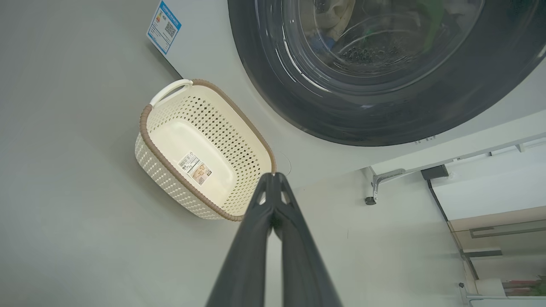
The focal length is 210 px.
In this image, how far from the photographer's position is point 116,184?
403 millimetres

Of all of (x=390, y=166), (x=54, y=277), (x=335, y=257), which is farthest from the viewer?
(x=390, y=166)

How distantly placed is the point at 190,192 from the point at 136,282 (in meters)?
0.192

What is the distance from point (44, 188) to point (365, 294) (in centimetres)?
111.7

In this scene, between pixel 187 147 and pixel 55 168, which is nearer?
pixel 55 168

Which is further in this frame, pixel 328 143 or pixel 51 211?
pixel 328 143

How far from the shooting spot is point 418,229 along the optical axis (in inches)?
70.96

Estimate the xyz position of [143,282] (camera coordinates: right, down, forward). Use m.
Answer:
(-0.240, 0.248, 0.375)

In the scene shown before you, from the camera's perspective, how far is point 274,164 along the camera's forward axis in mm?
527

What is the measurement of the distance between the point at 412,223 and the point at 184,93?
2041 millimetres

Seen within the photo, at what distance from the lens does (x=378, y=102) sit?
1.300 ft

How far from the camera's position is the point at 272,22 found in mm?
392

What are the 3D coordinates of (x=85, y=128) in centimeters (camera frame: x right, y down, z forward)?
(-36.9, -4.0, 39.6)

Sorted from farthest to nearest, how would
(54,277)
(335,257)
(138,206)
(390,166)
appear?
1. (390,166)
2. (335,257)
3. (138,206)
4. (54,277)

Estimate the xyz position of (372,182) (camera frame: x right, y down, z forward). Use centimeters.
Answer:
(62.2, 20.9, 128.8)

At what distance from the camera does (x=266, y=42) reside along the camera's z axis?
0.400 m

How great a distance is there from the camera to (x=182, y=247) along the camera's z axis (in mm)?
445

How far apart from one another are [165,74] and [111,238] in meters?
0.420

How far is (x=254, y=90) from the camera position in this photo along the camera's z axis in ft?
1.645

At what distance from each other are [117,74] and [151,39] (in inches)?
5.30

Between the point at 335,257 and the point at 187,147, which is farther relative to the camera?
the point at 335,257

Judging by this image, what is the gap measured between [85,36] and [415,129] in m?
0.728

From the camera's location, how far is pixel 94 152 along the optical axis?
1.297 ft
